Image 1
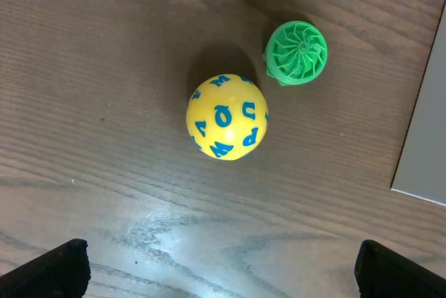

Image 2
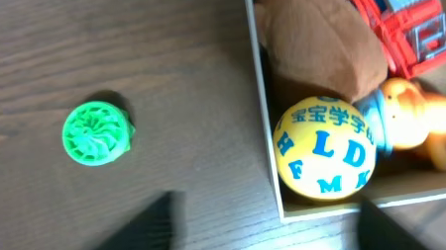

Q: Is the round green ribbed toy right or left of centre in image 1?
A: right
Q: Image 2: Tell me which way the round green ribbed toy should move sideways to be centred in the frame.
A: right
